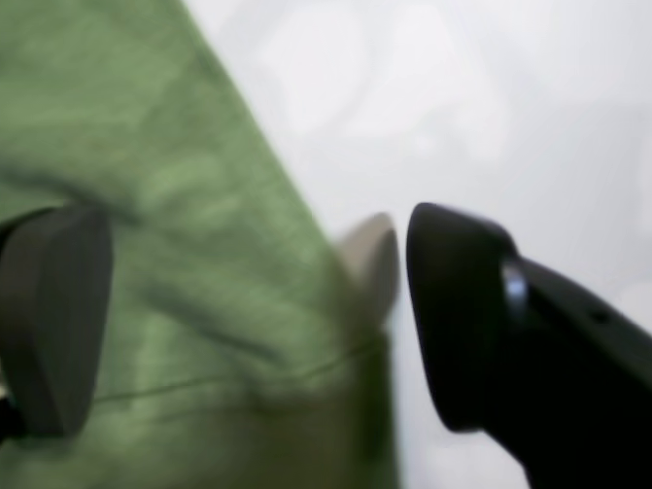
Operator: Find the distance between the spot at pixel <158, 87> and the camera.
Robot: 0.112 meters.
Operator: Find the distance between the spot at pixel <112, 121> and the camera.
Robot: 0.111 meters.
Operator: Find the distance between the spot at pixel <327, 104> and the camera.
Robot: 0.120 meters.
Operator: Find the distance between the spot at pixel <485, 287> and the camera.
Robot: 0.082 meters.
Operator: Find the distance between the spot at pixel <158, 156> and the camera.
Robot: 0.115 meters.
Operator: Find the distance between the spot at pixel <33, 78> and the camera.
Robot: 0.105 meters.
